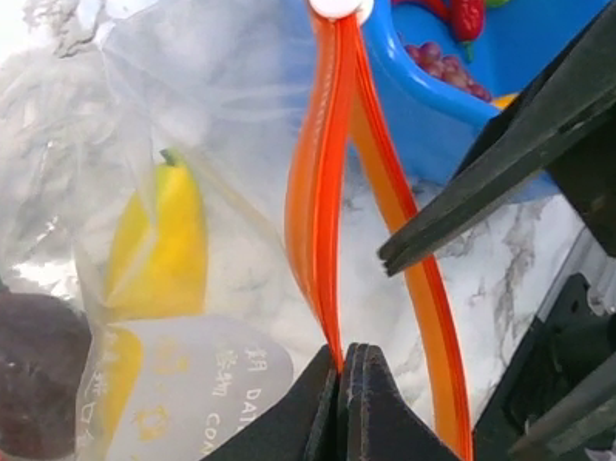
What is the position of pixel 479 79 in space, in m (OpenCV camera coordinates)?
(0.162, -0.142, 0.625)

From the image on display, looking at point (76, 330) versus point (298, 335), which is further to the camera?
point (298, 335)

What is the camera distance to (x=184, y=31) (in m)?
0.431

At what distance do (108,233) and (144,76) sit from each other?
102mm

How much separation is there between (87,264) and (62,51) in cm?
11.9

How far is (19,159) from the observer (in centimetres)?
34.5

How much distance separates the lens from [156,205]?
1.226ft

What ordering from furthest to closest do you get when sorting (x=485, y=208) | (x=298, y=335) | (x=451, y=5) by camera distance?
1. (x=451, y=5)
2. (x=298, y=335)
3. (x=485, y=208)

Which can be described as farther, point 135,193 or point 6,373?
point 135,193

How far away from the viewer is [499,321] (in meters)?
0.538

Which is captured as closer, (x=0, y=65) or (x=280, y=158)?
(x=0, y=65)

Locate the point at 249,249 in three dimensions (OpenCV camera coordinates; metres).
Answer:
(-0.034, 0.012, 0.409)

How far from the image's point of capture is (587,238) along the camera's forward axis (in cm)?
67.2

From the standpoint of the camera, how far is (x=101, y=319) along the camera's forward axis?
0.330m

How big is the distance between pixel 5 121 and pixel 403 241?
0.260 meters

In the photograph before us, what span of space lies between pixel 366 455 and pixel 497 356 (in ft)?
1.541

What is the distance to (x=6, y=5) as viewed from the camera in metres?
0.368

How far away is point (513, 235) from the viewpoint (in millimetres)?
590

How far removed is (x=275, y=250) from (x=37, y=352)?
0.519ft

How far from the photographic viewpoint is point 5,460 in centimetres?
27.9

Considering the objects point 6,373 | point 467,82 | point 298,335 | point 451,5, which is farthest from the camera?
point 451,5

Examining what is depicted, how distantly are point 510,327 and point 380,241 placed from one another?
0.502 feet

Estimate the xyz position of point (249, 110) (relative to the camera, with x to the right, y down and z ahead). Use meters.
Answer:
(-0.036, -0.075, 0.436)
